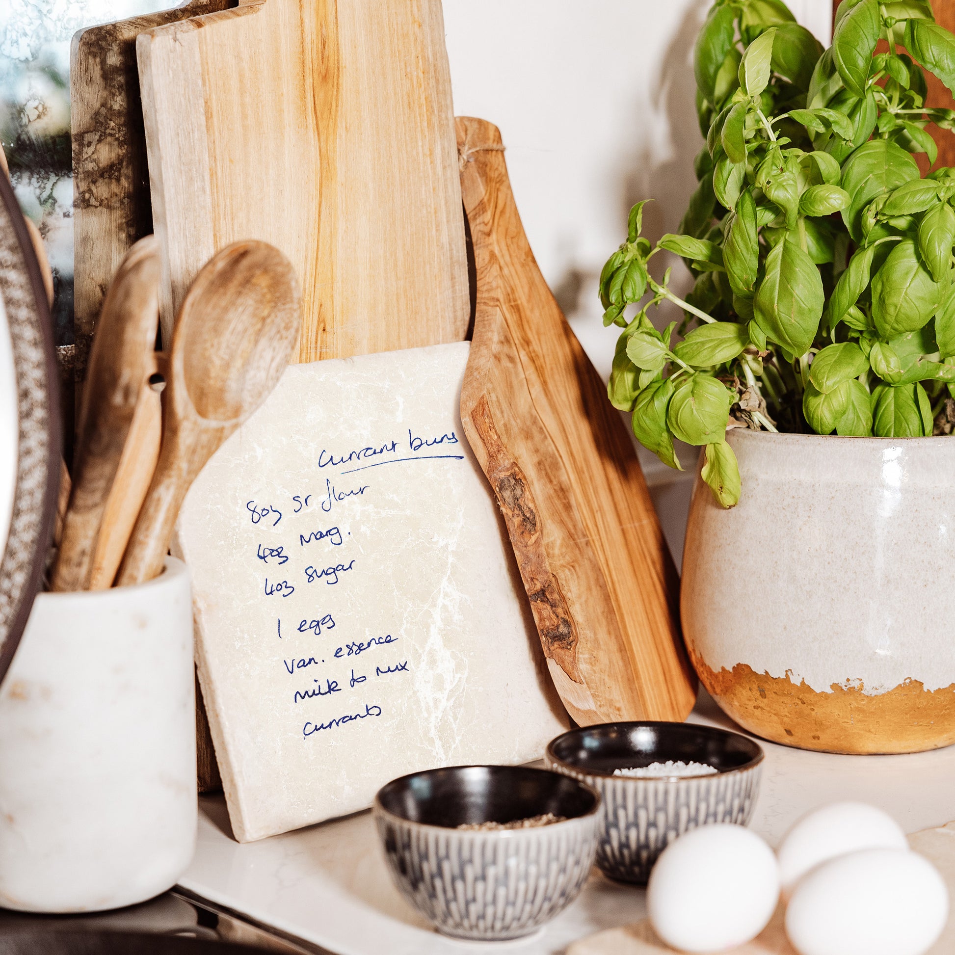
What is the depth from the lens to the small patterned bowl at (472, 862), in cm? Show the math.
Opposite edges: (377, 831), (597, 831)
Actual span across the view ≈ 8.6 cm
Apparent span = 597 − 377 = 220 px
Focal length ≈ 2220 px
Distance from the camera = focal length × actual span ÷ apparent span = 2220 × 8.6 ÷ 220 = 86.8 cm
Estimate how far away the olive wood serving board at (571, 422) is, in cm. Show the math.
Opposite edges: (456, 117), (670, 720)
Actual span across the view ≈ 32.1 cm
Apparent span = √((670 − 456)² + (720 − 117)²) = 640 px
Distance from the camera = focal length × actual span ÷ apparent span = 2220 × 32.1 ÷ 640 = 111.3 cm
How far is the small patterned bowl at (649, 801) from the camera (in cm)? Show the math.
Opposite edges: (546, 761), (762, 761)
Actual span across the view ≈ 8.9 cm
Apparent span = 762 − 546 = 216 px
Distance from the camera = focal length × actual span ÷ apparent span = 2220 × 8.9 ÷ 216 = 91.5 cm
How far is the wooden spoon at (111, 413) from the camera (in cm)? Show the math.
Opposite edges: (149, 235), (74, 592)
Actual span across the view ≈ 15.0 cm
Apparent span = √((149 − 74)² + (592 − 235)²) = 365 px
Distance from the camera = focal length × actual span ÷ apparent span = 2220 × 15.0 ÷ 365 = 91.2 cm
